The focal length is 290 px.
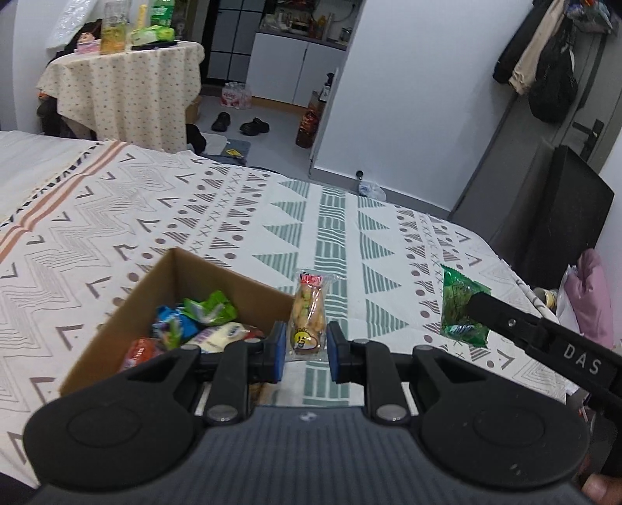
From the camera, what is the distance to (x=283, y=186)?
0.634 metres

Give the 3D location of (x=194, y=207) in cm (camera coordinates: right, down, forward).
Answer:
(-21.5, -9.8, 52.1)

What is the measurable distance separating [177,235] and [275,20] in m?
2.692

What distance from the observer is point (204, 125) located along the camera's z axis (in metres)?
1.874

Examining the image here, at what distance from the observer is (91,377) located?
0.184m

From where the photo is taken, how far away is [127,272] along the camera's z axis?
1.185 feet

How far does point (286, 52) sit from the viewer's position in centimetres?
209.3

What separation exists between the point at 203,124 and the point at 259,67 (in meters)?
0.903

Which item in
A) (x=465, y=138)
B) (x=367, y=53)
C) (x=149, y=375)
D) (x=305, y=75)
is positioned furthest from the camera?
(x=305, y=75)

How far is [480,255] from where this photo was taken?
0.595 m

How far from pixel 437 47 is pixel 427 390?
1.576m

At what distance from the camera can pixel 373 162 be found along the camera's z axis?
1.549 m

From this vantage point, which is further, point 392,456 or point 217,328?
point 217,328

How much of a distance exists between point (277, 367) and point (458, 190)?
1.815 meters

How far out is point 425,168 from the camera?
1520 mm

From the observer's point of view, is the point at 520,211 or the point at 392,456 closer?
the point at 392,456

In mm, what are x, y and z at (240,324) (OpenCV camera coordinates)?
(-73, 73, 309)

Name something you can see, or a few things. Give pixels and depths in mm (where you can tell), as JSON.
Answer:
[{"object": "open box", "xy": [163, 287], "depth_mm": 291}, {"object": "peanut pack", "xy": [308, 315], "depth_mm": 154}, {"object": "bed", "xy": [116, 217], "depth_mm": 440}, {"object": "dotted cloth carried bottles", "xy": [113, 27]}]
